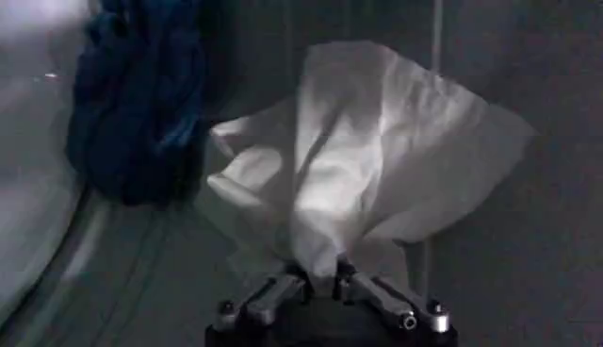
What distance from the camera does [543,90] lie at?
267 millimetres

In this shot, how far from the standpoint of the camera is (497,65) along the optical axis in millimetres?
290

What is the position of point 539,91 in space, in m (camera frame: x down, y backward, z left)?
(-0.071, -0.268, -0.208)

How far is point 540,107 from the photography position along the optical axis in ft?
0.86

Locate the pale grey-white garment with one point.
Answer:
(378, 160)

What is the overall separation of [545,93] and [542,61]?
3.2 centimetres

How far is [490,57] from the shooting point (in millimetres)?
294

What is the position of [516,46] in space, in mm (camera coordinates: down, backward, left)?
(-118, -287, -202)

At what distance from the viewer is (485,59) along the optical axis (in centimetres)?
29.6

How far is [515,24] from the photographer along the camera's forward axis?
29.3 centimetres

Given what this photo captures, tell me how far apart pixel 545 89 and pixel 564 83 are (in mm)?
14

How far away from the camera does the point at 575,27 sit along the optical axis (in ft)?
0.88

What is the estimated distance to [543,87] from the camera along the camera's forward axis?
268mm

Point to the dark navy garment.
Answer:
(141, 104)
